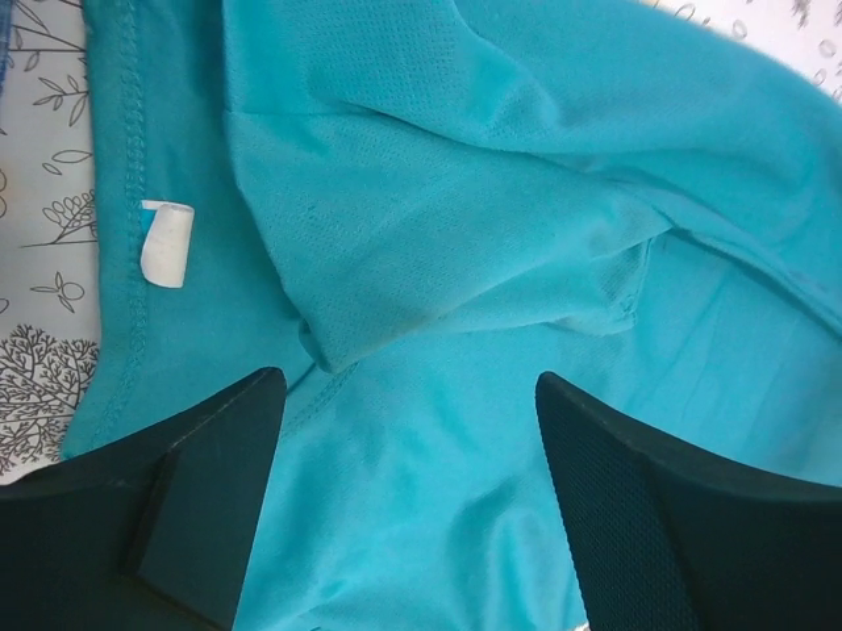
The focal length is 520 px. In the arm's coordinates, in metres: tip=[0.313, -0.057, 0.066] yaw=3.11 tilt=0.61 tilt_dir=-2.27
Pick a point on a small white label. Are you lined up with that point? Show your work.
Small white label: pixel (167, 239)
Where the gripper would land, going straight down: (382, 353)
Error right in the picture ≈ -0.057 m
Error up in the picture ≈ 0.038 m
Picture right, in the arm's axes = (cos(yaw), sin(yaw)) = (cos(3.11), sin(3.11)) = (-1.000, 0.032)
Picture up, in the arm's axes = (-sin(yaw), cos(yaw)) = (-0.032, -1.000)
Move = error right × picture right + error up × picture up = -0.057 × (-1.000, 0.032) + 0.038 × (-0.032, -1.000) = (0.056, -0.040) m
Goal = tip + move = (0.313, -0.057) + (0.056, -0.040) = (0.369, -0.097) m
Length of the move = √(0.056² + (-0.040)²) = 0.069 m
Lined up (within 0.02 m)? 0.069 ≥ 0.02, so no
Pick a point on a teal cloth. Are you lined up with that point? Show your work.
Teal cloth: pixel (457, 200)
Where the gripper would land, going straight down: (382, 353)
Error right in the picture ≈ 0.032 m
Error up in the picture ≈ 0.044 m
Picture right, in the arm's axes = (cos(yaw), sin(yaw)) = (cos(3.11), sin(3.11)) = (-1.000, 0.032)
Picture up, in the arm's axes = (-sin(yaw), cos(yaw)) = (-0.032, -1.000)
Move = error right × picture right + error up × picture up = 0.032 × (-1.000, 0.032) + 0.044 × (-0.032, -1.000) = (-0.033, -0.043) m
Goal = tip + move = (0.313, -0.057) + (-0.033, -0.043) = (0.280, -0.100) m
Length of the move = √((-0.033)² + (-0.043)²) = 0.054 m
Lined up (within 0.02 m)? 0.054 ≥ 0.02, so no
